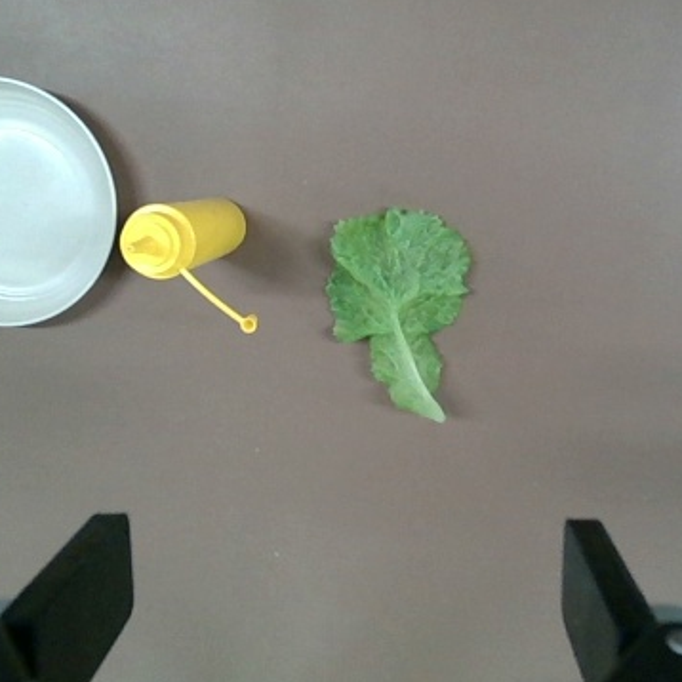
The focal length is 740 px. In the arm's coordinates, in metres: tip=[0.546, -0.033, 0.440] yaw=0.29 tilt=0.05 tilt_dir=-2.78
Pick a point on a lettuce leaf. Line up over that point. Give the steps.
Lettuce leaf: pixel (395, 286)
Spot straight below the gripper: (410, 279)
Offset right in the picture ≈ -0.012 m
Offset up in the picture ≈ -0.006 m
Picture right, in the arm's axes = (cos(yaw), sin(yaw)) = (cos(0.29), sin(0.29)) = (0.958, 0.286)
Picture up, in the arm's axes = (-sin(yaw), cos(yaw)) = (-0.286, 0.958)
Move = offset right × picture right + offset up × picture up = -0.012 × (0.958, 0.286) + (-0.006) × (-0.286, 0.958) = (-0.010, -0.009) m
Target = tip + move = (0.546, -0.033) + (-0.010, -0.009) = (0.536, -0.042) m
Distance to move = √((-0.010)² + (-0.009)²) = 0.013 m
Lined up already (within 0.02 m)? 0.013 < 0.02, so yes
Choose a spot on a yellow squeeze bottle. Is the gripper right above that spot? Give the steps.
Yellow squeeze bottle: pixel (185, 237)
Spot straight below the gripper: (410, 279)
Offset right in the picture ≈ -0.143 m
Offset up in the picture ≈ 0.043 m
Picture right, in the arm's axes = (cos(yaw), sin(yaw)) = (cos(0.29), sin(0.29)) = (0.958, 0.286)
Picture up, in the arm's axes = (-sin(yaw), cos(yaw)) = (-0.286, 0.958)
Move = offset right × picture right + offset up × picture up = -0.143 × (0.958, 0.286) + 0.043 × (-0.286, 0.958) = (-0.149, 0.000) m
Target = tip + move = (0.546, -0.033) + (-0.149, 0.000) = (0.397, -0.033) m
Distance to move = √((-0.149)² + 0.000²) = 0.149 m
Lined up (within 0.02 m)? 0.149 ≥ 0.02, so no
